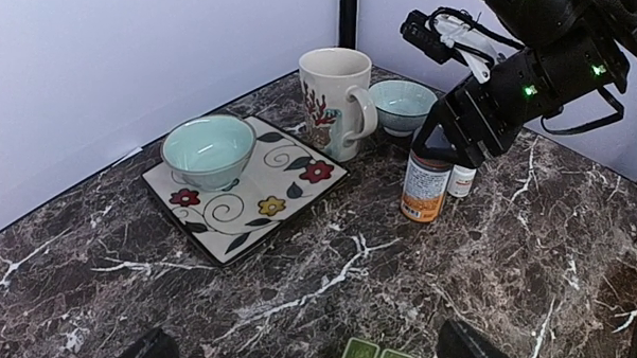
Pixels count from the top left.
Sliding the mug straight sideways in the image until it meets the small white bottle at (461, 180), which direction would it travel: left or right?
right
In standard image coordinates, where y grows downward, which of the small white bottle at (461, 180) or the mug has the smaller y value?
the mug
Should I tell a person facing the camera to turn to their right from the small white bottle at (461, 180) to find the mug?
yes
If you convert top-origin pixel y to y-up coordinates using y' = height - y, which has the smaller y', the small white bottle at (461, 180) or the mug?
the small white bottle
